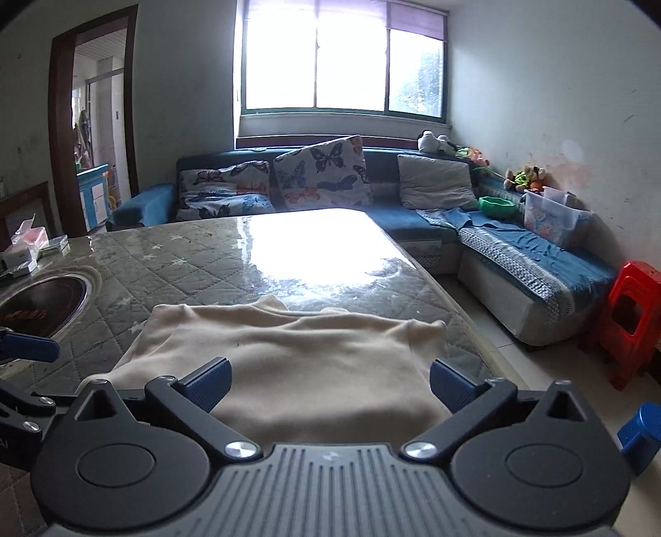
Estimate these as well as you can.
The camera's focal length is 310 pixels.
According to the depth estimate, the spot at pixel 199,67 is 1.6 m from the camera.
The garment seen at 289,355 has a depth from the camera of 0.2 m.
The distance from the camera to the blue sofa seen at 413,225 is 1.7 m.
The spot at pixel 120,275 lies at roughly 0.4 m from the camera.
